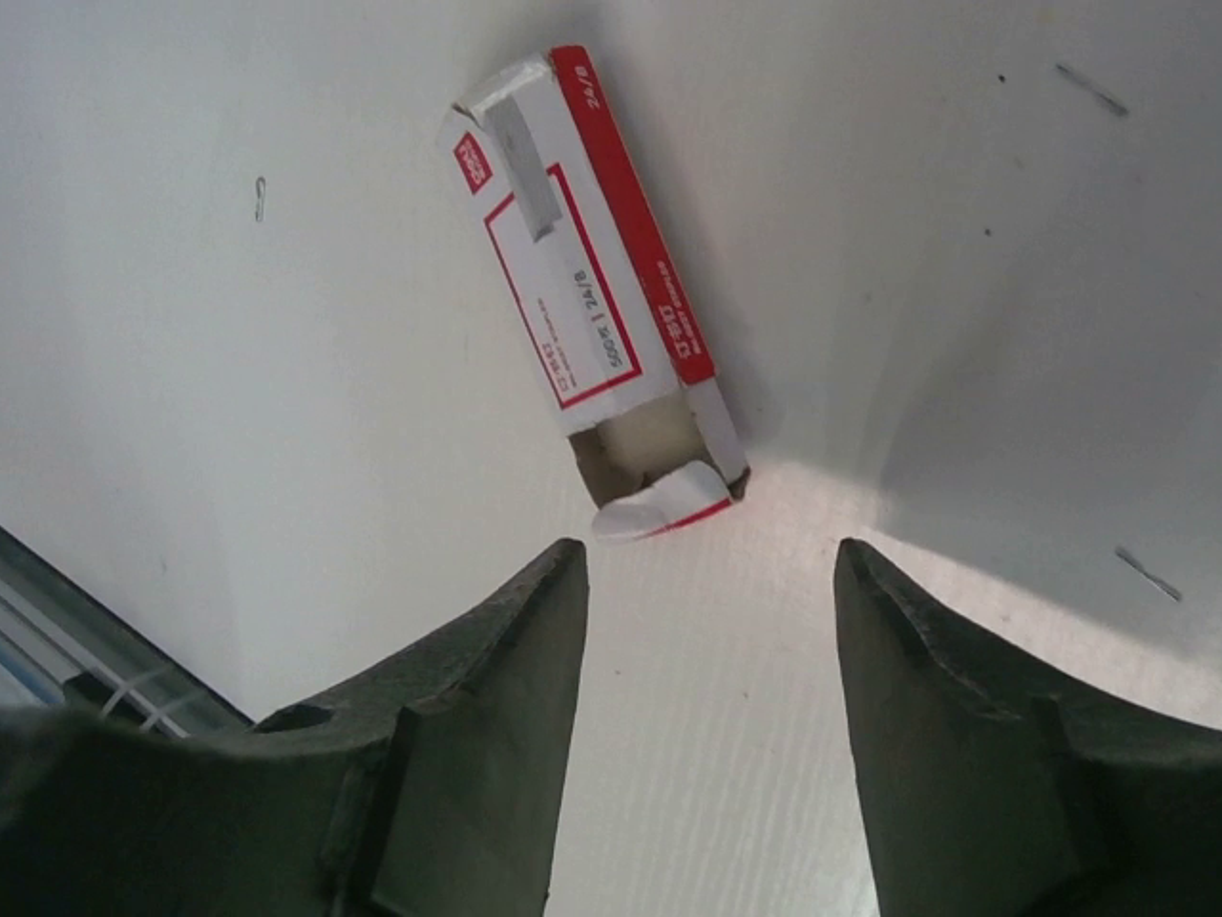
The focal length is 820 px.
Operator: Sanity check: how long is the small white box located at 529,142 really in cm? No need to be exact. Number only.
Robot: 9
